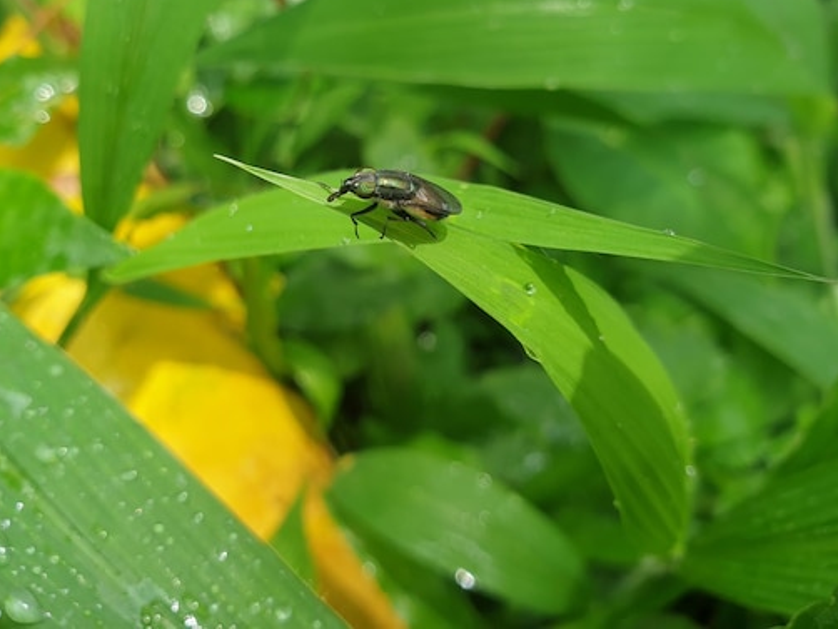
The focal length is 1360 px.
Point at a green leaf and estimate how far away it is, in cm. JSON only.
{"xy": [478, 217], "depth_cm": 9.3}
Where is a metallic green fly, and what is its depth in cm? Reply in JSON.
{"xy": [399, 197], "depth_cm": 9.7}
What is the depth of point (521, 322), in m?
0.090
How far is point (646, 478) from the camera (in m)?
0.098
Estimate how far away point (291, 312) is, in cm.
12.8
